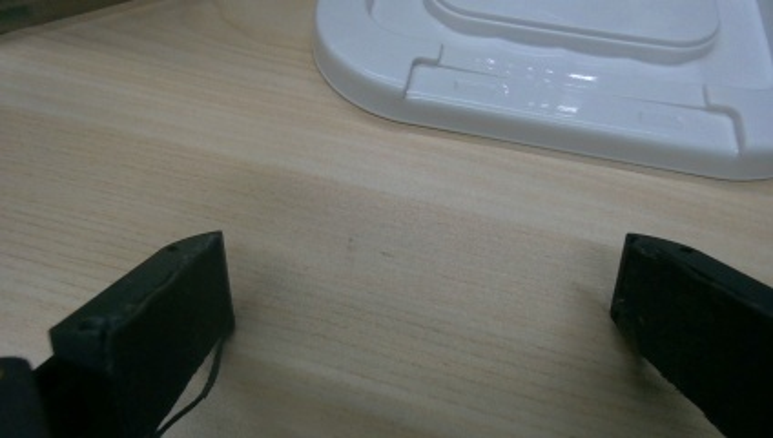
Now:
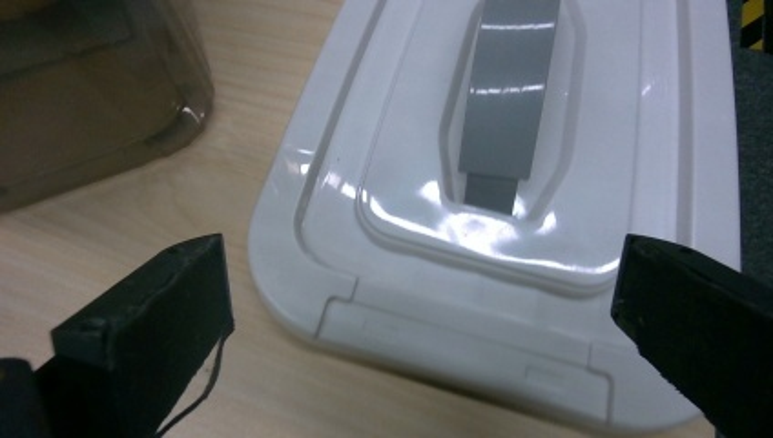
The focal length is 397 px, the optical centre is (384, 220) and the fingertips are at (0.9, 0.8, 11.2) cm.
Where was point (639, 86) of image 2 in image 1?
out of view
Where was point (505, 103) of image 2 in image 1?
out of view
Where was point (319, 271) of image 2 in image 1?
[400, 39]
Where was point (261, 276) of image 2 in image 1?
[335, 44]
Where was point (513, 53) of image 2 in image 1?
out of view
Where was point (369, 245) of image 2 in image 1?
[444, 29]
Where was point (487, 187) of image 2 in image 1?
out of view
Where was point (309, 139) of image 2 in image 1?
out of view
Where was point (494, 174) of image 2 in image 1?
out of view
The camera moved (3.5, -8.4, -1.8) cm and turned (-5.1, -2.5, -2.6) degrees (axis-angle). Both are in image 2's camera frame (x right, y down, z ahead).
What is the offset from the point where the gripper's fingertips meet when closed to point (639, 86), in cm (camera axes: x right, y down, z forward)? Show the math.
Same point in image 1: out of view, so can't triangulate
Depth by eye: about 17.2 cm
Right of the camera = (x - centre x) * depth / focal length = (639 - 384) * 17.2 / 397 = 11.0 cm
Down from the camera = (y - centre y) * depth / focal length = (86 - 220) * 17.2 / 397 = -5.8 cm
From the fingertips = (right, down, depth) - fingertips = (11.0, -5.8, 17.2) - (0.9, 0.8, 11.2) = (10.1, -6.6, 6.0) cm
Between the fingers? no
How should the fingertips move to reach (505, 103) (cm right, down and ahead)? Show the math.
Same point in image 1: out of view, so can't triangulate
Depth by eye: about 13.4 cm
Right of the camera = (x - centre x) * depth / focal length = (505 - 384) * 13.4 / 397 = 4.1 cm
Down from the camera = (y - centre y) * depth / focal length = (103 - 220) * 13.4 / 397 = -3.9 cm
From the fingertips = (right, down, depth) - fingertips = (4.1, -3.9, 13.4) - (0.9, 0.8, 11.2) = (3.2, -4.7, 2.2) cm
Between the fingers? no
